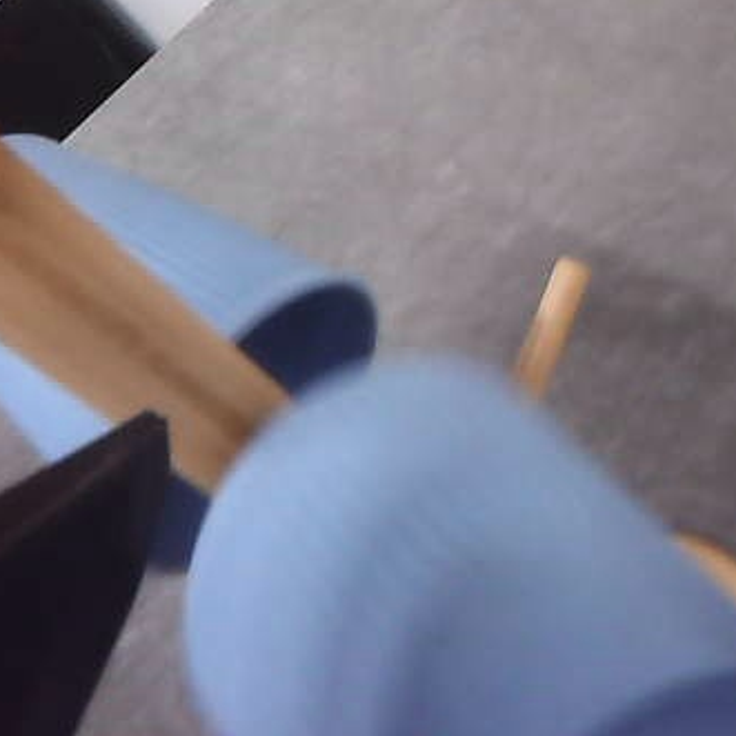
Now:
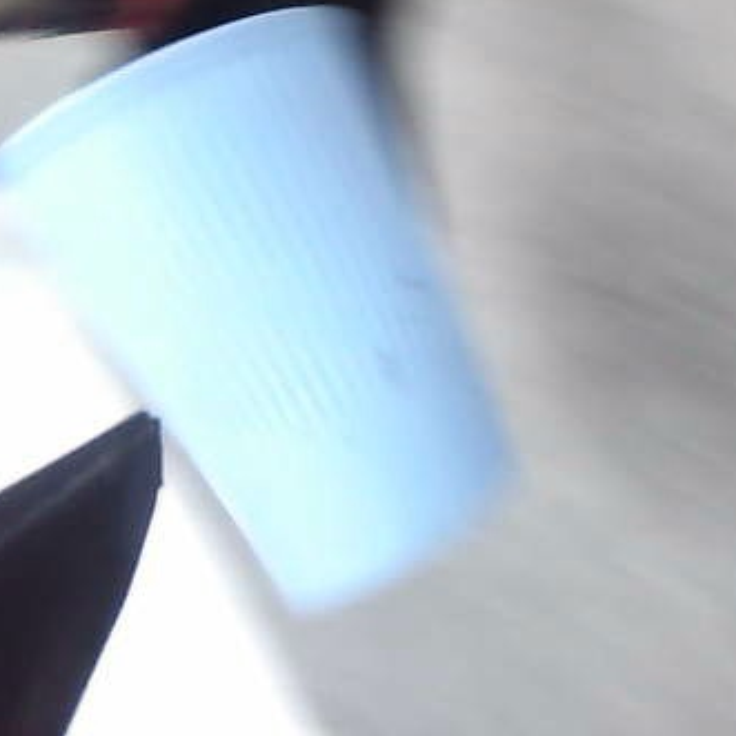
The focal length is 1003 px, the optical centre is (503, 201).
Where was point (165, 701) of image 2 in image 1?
out of view
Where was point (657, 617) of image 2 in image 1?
out of view
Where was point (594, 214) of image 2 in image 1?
out of view
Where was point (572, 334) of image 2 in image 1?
out of view
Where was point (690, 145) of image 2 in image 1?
out of view
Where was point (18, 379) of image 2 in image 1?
out of view
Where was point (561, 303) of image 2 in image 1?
out of view
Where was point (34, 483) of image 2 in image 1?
on the gripper
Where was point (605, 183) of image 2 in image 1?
out of view
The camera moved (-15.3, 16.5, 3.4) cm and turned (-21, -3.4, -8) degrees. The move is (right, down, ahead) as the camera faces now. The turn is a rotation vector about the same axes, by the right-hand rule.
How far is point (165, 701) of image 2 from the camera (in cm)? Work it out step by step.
In image 1: out of view, so can't triangulate
Depth by eye ≈ 36.8 cm
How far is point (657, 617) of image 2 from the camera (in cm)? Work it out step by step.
In image 1: out of view, so can't triangulate
Depth by eye ≈ 31.0 cm
